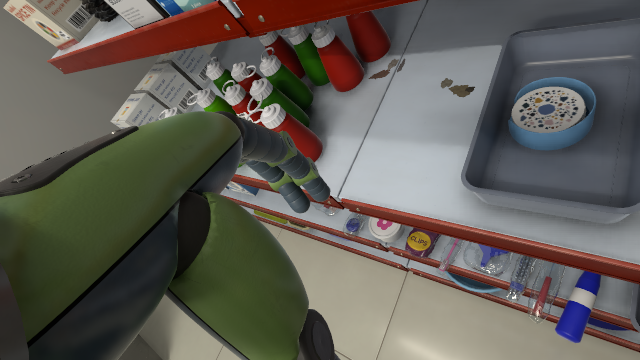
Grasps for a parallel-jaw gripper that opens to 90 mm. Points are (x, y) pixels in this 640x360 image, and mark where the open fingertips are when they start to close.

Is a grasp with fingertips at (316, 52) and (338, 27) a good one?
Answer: Yes

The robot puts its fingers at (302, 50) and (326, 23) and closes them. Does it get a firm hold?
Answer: No

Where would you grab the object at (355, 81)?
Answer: [[313, 53], [340, 26]]

